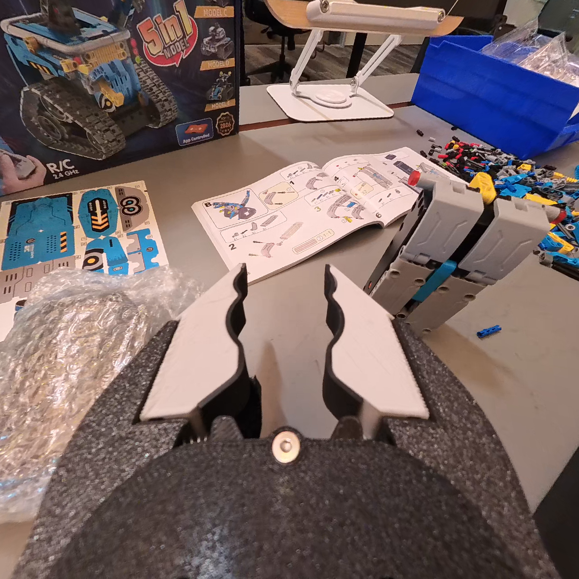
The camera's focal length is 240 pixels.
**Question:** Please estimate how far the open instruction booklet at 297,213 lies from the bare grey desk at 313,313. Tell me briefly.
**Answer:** Looks like 11.7 cm.

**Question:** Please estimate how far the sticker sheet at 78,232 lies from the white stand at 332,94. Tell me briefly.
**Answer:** Looks like 50.9 cm.

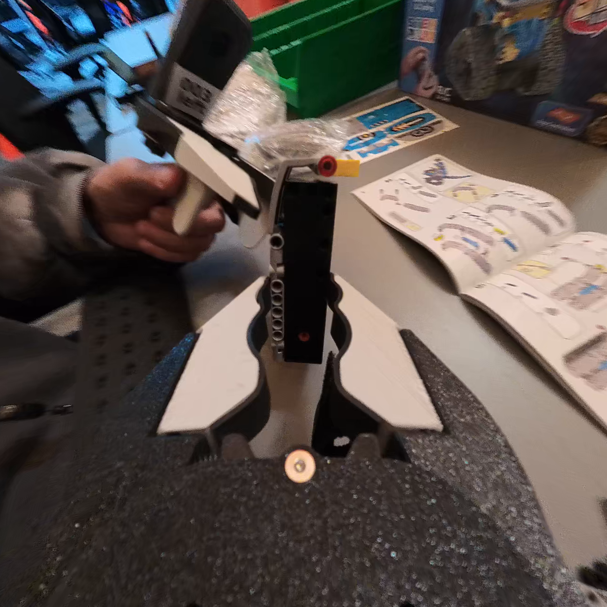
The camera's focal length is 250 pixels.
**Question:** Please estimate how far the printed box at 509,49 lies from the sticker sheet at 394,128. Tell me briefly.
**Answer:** Looks like 13.8 cm.

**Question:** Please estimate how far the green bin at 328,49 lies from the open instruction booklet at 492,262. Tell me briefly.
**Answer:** Looks like 38.0 cm.

